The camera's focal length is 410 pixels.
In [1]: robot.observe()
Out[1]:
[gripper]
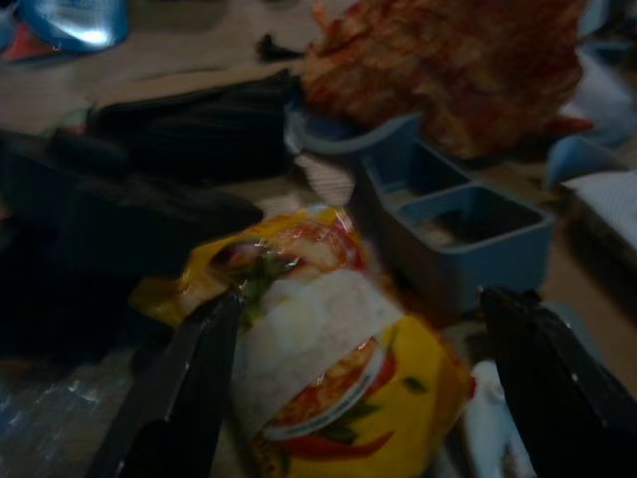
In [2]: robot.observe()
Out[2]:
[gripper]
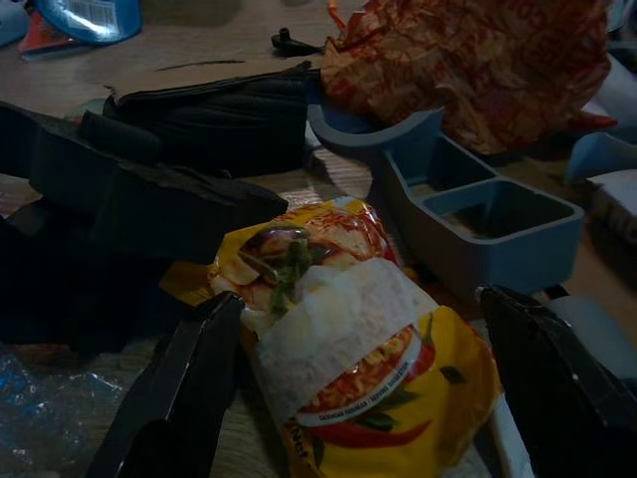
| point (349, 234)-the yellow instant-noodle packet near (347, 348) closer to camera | The yellow instant-noodle packet near (347, 348). |
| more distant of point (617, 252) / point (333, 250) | Point (617, 252). |
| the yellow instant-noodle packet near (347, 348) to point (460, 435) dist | 4.0 centimetres. |
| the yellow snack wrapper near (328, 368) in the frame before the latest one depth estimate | 11.4 centimetres. |
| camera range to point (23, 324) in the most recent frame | 12.6 centimetres. |
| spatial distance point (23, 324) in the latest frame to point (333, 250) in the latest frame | 10.0 centimetres. |
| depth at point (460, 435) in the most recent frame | 11.3 centimetres. |
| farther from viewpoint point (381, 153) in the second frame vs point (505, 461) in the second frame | Point (381, 153) in the second frame. |
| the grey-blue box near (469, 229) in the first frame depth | 18.2 centimetres. |
